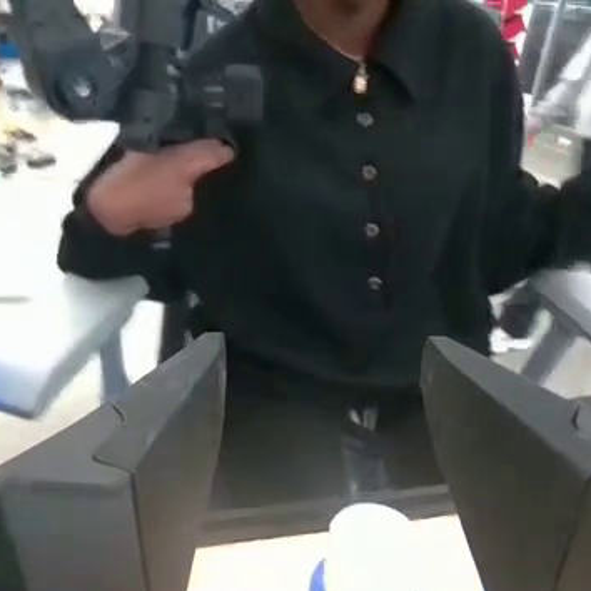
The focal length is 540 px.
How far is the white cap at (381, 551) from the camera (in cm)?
15.2
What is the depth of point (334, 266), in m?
0.59
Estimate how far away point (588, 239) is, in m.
0.70
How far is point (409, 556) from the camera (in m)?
0.15
